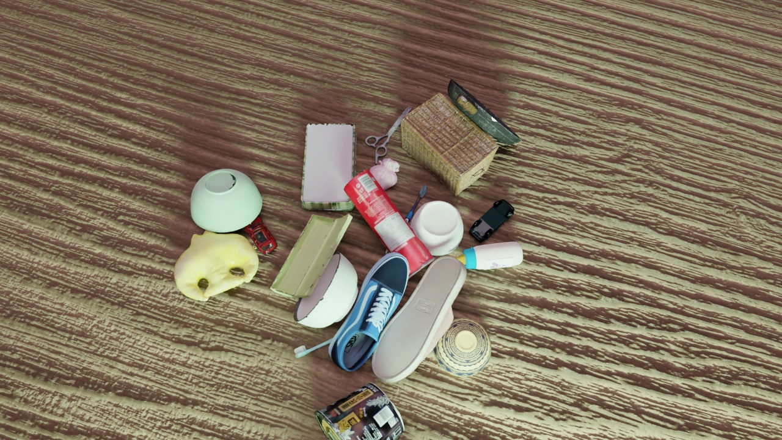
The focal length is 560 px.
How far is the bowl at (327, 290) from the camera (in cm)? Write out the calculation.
Edges: (348, 260), (300, 324)
Physical size across the view ≈ 15.4 cm
Size in pixels = √((348 − 300)² + (324 − 260)²) = 80 px
Depth = focal length × physical size / size in pixels = 560 × 15.4 / 80 = 107.8 cm
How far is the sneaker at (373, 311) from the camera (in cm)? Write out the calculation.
Edges: (402, 255), (341, 369)
Physical size across the view ≈ 24.1 cm
Size in pixels = √((402 − 341)² + (369 − 255)²) = 129 px
Depth = focal length × physical size / size in pixels = 560 × 24.1 / 129 = 104.6 cm
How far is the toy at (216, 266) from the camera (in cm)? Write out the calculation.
Edges: (174, 266), (258, 266)
Physical size across the view ≈ 16.9 cm
Size in pixels = 258 − 174 = 84 px
Depth = focal length × physical size / size in pixels = 560 × 16.9 / 84 = 112.7 cm
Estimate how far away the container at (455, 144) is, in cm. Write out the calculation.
Edges: (411, 110), (482, 175)
Physical size across the view ≈ 21.0 cm
Size in pixels = √((482 − 411)² + (175 − 110)²) = 96 px
Depth = focal length × physical size / size in pixels = 560 × 21.0 / 96 = 122.5 cm
